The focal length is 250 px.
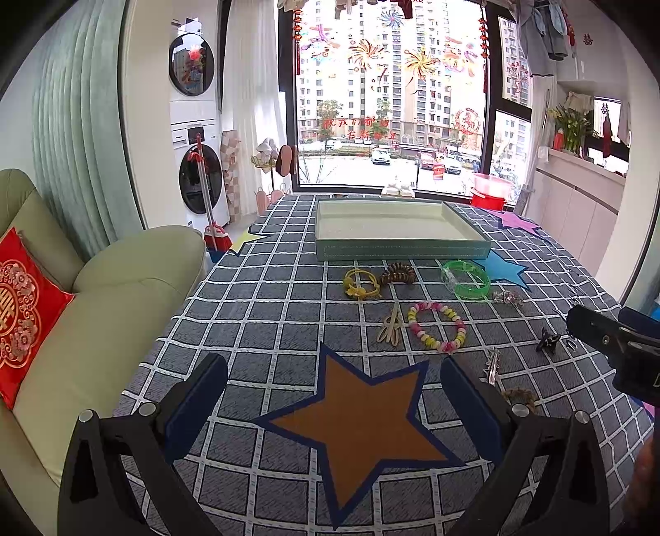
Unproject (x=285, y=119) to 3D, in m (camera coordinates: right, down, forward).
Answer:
(-0.400, -1.383, 1.828)

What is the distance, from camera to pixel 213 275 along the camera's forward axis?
0.346 m

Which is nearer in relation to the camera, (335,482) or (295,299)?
(335,482)

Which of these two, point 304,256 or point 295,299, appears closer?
point 295,299

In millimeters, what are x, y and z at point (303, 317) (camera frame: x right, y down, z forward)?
(-31, 38, 272)

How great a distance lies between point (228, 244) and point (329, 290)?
4.040 feet

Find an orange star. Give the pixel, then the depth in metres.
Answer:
(355, 424), 0.172 metres

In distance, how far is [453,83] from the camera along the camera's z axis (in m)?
1.476

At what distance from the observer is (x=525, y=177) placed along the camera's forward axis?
1696 millimetres

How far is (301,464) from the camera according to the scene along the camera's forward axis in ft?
0.473

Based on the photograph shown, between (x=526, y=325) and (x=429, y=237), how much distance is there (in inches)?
9.49

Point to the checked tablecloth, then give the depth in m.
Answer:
(256,304), 0.291 m

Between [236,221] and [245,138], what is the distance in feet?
2.324

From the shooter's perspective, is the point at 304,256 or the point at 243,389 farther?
the point at 304,256

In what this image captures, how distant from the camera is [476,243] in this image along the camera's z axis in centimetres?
35.9

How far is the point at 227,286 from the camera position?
0.323m

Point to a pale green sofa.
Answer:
(82, 304)

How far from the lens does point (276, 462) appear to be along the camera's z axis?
14.4 cm

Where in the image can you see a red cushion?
(24,304)

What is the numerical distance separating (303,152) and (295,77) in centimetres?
72.1

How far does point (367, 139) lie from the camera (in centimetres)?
192.7
